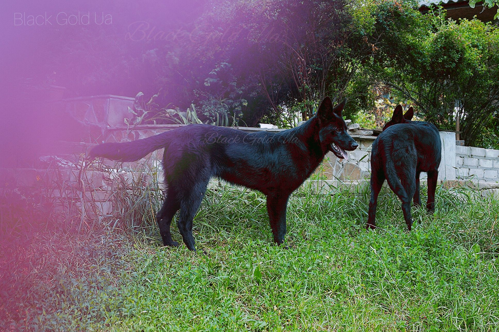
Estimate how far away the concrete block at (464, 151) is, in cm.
697.7
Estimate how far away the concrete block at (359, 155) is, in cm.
580.9
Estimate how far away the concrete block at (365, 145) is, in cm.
591.8
